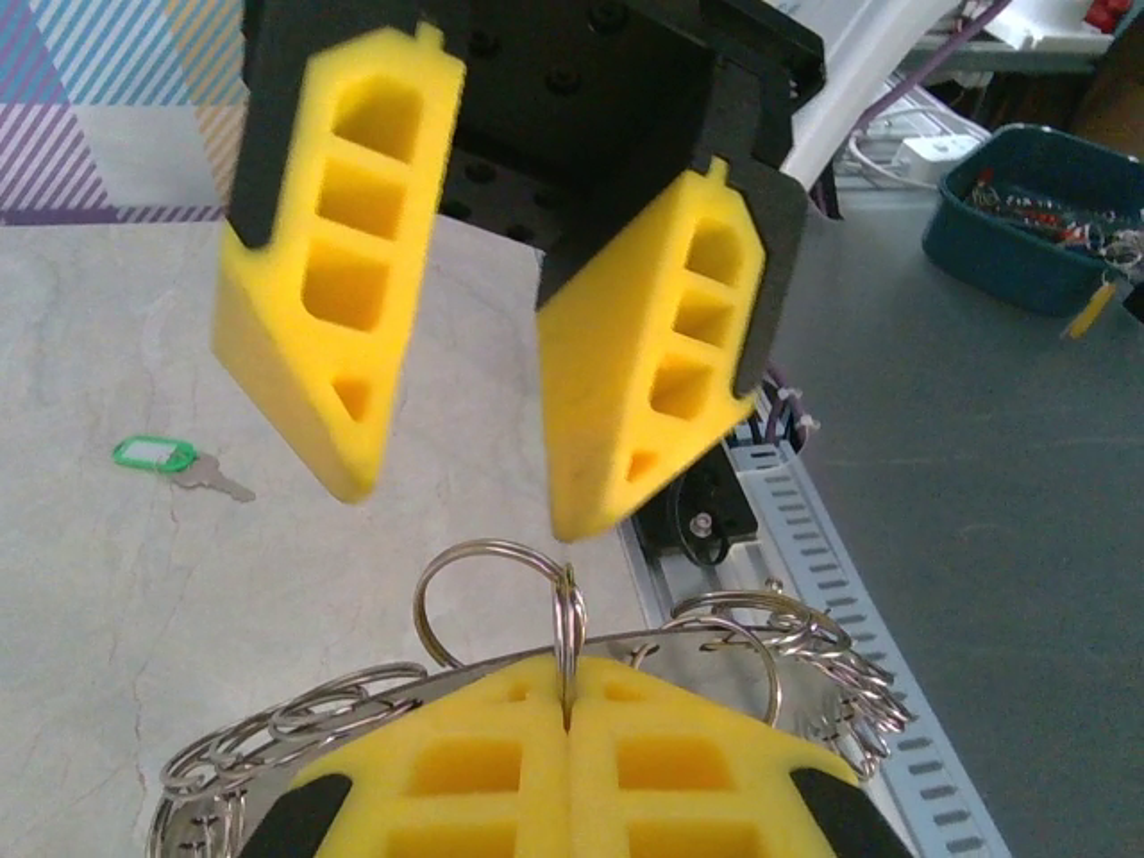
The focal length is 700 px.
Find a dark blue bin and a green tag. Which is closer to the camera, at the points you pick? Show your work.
Dark blue bin: pixel (1003, 260), depth ≈ 57.5 cm
Green tag: pixel (140, 451), depth ≈ 41.1 cm
Compare the depths: 41.1 < 57.5
Answer: green tag
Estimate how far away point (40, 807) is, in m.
0.28
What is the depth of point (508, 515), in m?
0.41
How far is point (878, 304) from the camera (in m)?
0.58
